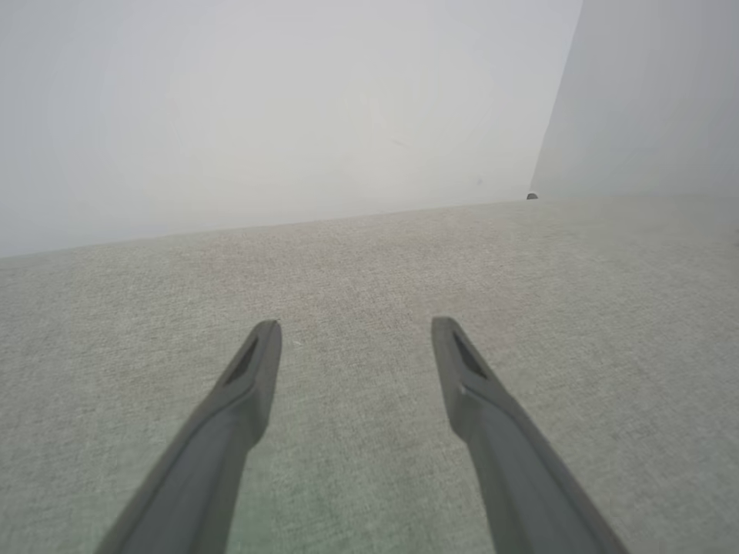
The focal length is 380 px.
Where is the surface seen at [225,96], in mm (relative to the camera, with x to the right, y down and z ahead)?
(-170, -214, 448)

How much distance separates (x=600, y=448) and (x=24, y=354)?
27.9 centimetres

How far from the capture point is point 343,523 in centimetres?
12.6

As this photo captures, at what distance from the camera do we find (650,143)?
0.703m

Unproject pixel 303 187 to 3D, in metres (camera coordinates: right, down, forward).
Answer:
(-0.093, -0.127, 0.538)

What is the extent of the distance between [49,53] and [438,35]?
44.1 centimetres

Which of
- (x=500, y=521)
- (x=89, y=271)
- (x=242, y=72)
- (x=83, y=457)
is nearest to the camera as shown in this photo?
(x=500, y=521)

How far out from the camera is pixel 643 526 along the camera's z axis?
129 millimetres

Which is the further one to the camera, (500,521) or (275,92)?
(275,92)

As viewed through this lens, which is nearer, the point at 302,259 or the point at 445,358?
the point at 445,358

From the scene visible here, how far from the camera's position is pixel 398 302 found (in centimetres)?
22.6

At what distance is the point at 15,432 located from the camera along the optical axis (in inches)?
5.79

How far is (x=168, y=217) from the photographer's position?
49.5 centimetres

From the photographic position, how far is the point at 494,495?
6.5 centimetres

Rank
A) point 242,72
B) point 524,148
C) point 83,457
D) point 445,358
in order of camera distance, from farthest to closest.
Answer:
point 524,148 > point 242,72 > point 83,457 > point 445,358

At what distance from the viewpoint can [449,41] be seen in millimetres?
502

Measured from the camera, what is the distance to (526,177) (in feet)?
2.177

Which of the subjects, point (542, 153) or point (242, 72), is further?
point (542, 153)

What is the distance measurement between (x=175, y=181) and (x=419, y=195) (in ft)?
1.156

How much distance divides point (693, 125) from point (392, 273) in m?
0.799

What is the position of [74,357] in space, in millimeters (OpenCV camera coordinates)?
(-149, 41, 183)

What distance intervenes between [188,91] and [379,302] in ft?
1.233

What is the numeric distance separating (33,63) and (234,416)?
0.500 meters
